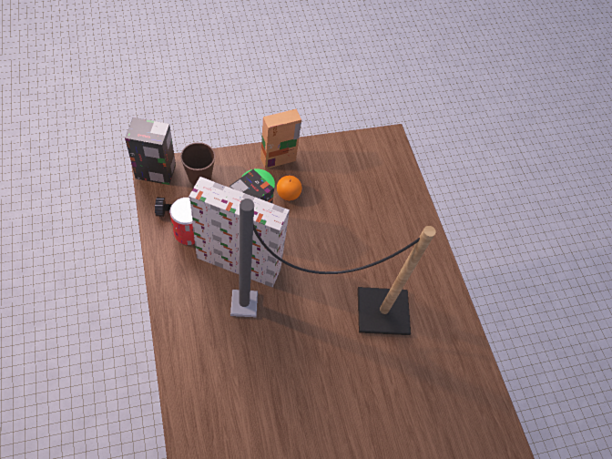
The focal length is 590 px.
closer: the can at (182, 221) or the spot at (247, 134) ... can at (182, 221)
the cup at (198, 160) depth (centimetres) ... 155
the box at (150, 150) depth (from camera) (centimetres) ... 142
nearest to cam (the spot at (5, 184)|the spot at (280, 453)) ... spot at (280, 453)
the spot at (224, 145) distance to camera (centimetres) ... 275
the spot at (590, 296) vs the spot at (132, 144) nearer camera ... spot at (132, 144)
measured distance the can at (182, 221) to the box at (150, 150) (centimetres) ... 20
